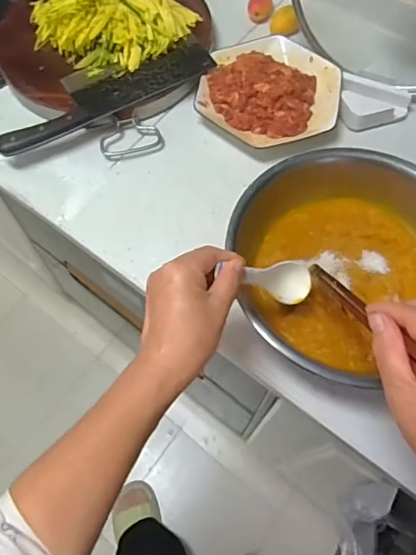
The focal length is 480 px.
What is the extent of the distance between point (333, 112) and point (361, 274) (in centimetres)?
23.6

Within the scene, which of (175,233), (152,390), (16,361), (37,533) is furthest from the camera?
(16,361)

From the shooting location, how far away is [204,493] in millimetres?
1223

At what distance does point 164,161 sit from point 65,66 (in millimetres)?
208

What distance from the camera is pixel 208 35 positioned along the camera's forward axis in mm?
695

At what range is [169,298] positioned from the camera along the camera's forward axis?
14.73 inches

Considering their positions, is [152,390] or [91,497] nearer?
[91,497]

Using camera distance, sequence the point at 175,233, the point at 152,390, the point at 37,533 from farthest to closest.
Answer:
the point at 175,233
the point at 152,390
the point at 37,533

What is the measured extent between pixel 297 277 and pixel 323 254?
0.093m

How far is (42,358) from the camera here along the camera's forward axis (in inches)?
59.42

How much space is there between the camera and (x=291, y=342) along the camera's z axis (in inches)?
20.91

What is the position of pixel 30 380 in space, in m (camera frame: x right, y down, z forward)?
(-0.550, 0.313, 1.497)

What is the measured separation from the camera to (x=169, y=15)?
0.658 metres

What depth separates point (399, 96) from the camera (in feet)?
2.178

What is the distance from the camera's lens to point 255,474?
1.231m

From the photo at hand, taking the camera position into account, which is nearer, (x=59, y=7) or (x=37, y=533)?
(x=37, y=533)

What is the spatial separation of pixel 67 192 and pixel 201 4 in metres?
0.374

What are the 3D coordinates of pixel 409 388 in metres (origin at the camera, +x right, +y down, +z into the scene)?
(0.128, 0.069, 0.325)

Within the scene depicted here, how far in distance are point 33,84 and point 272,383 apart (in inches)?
20.02

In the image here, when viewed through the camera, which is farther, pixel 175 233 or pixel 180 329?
pixel 175 233

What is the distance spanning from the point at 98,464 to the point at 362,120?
0.549m

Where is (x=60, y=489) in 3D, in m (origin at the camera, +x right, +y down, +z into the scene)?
(-0.090, 0.128, 0.302)

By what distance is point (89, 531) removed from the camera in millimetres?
310
